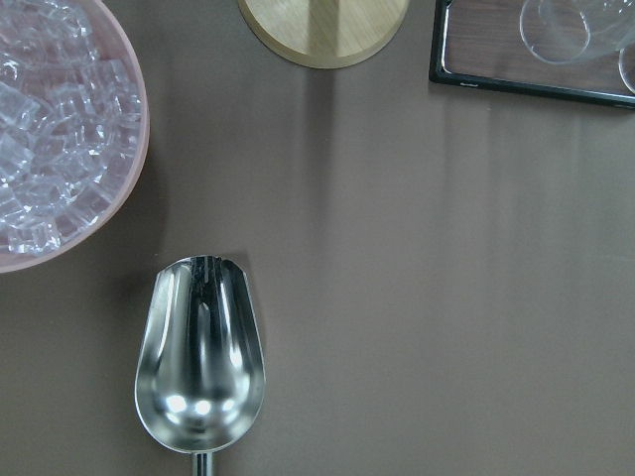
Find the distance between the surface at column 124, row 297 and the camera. 37.7 cm
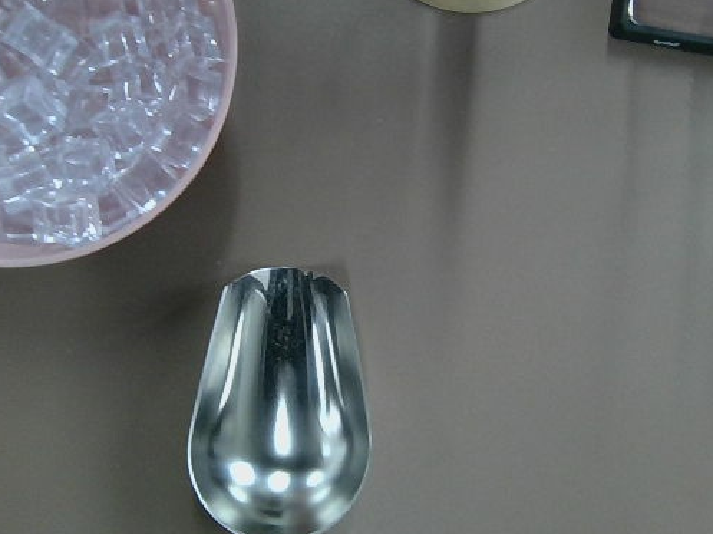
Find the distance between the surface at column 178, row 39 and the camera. 33.6 cm
